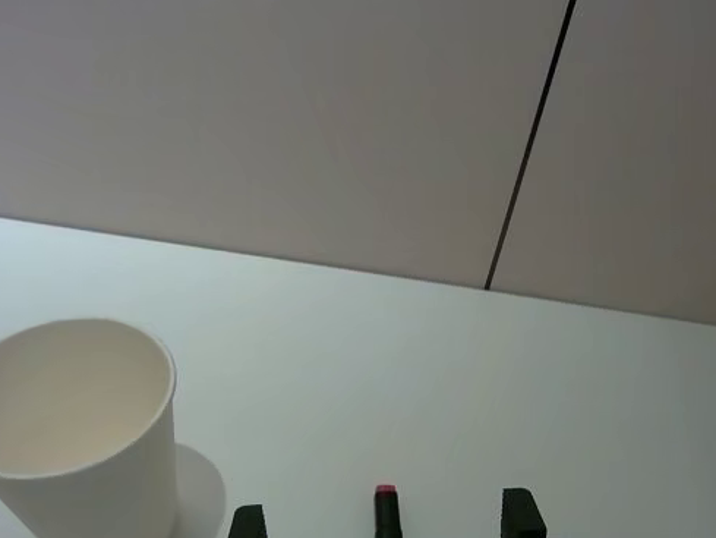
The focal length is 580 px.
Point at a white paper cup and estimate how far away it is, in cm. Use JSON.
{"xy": [65, 439], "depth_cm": 28.6}
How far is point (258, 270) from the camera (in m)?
0.49
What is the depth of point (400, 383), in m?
0.41
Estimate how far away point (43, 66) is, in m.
0.41
